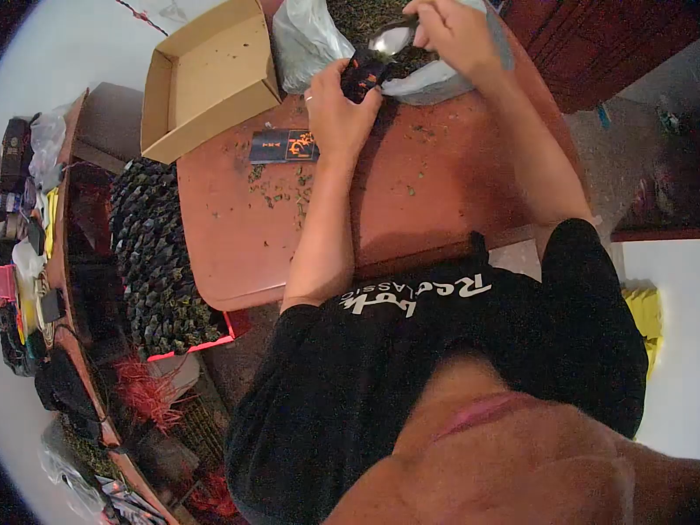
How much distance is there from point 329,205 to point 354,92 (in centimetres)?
16.1

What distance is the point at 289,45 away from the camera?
31.7cm

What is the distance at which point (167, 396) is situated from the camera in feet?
2.74

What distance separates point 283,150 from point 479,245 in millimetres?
336

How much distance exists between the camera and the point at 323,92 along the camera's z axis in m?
0.28

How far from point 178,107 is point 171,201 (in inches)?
8.51

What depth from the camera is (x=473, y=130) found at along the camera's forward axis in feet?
1.19

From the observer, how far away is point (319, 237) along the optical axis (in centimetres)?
34.0

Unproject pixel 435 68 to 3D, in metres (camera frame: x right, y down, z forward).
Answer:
(0.122, -0.286, 0.305)

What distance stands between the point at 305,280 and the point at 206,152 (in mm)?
325

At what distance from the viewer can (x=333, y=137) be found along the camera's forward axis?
30.1 centimetres

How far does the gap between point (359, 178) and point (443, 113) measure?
18.0cm

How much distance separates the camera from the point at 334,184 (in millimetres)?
320

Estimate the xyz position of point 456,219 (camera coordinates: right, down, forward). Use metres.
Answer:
(0.157, -0.064, 0.375)

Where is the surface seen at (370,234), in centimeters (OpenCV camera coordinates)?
(3.0, -4.1, 39.2)

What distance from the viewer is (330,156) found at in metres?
0.31

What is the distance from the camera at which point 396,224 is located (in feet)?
1.27
